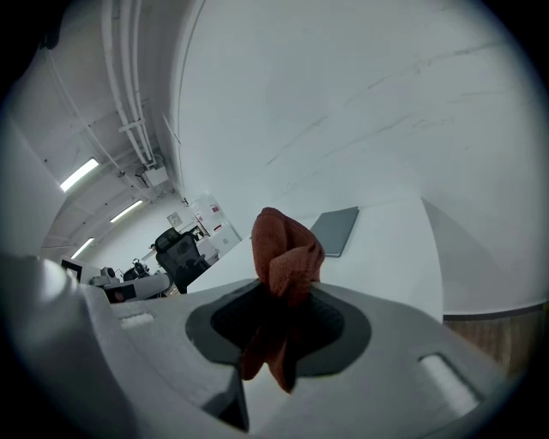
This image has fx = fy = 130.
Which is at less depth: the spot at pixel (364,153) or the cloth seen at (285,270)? cloth seen at (285,270)
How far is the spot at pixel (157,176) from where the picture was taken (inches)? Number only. 107.6
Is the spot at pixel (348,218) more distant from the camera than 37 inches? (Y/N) N
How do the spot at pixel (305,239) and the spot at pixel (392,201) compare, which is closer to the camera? spot at pixel (305,239)
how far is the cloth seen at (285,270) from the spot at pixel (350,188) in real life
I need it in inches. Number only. 16.4
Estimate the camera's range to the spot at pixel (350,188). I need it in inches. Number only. 15.5
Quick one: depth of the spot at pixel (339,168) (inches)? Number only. 15.3
